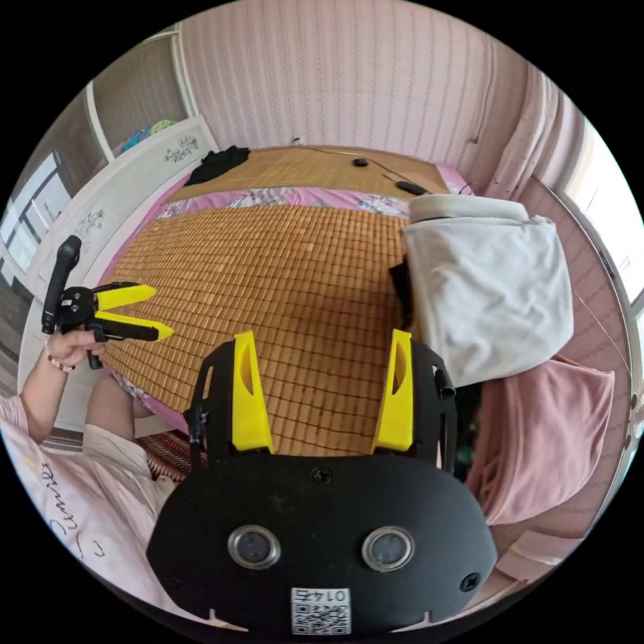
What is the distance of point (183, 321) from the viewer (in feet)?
1.575

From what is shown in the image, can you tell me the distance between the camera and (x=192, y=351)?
44.3 cm

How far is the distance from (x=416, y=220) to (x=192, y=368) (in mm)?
599

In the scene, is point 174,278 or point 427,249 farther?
point 174,278

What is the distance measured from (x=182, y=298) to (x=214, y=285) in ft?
0.415

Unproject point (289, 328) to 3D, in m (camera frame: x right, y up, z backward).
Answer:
(-0.086, 0.000, -0.464)

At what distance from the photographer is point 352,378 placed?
0.414 meters

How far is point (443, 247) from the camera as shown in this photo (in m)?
0.208

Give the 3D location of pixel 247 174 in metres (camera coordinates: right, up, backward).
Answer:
(-0.480, 0.970, -0.900)

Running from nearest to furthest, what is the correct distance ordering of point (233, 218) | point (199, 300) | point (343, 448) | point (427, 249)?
point (427, 249) → point (343, 448) → point (199, 300) → point (233, 218)

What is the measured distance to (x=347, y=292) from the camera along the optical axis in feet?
1.664

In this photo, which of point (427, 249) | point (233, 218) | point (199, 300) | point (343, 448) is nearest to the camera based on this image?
point (427, 249)

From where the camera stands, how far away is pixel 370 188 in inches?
29.76

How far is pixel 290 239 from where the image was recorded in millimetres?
600

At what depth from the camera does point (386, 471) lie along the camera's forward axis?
0.143ft

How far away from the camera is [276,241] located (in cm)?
59.9

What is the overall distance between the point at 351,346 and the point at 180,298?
1.860 feet

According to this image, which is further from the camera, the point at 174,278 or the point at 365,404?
the point at 174,278

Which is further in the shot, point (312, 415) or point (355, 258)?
point (355, 258)

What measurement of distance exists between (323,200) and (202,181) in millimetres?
1032

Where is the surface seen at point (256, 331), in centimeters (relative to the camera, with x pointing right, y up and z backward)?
(-17.1, -0.8, -46.1)

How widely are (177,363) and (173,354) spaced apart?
0.034 metres

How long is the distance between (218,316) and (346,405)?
414mm
